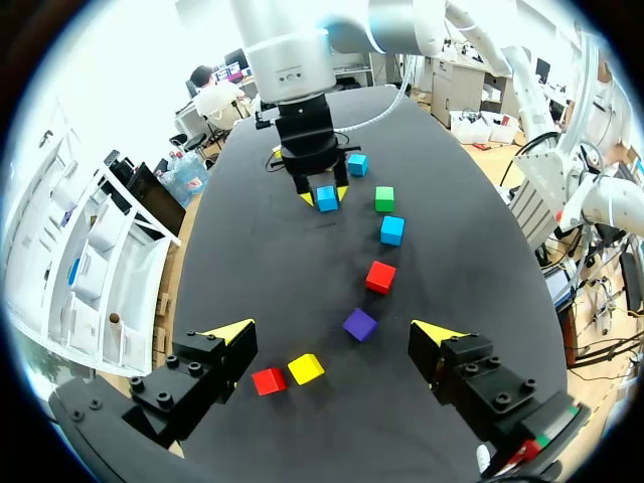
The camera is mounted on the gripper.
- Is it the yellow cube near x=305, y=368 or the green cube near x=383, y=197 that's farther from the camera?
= green cube
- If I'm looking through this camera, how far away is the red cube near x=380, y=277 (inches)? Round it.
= 10
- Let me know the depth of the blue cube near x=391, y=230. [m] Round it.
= 0.29
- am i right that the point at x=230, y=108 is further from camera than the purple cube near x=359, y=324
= yes
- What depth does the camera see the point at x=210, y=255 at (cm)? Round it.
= 37
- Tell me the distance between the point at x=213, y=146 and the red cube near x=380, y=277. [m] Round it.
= 3.07
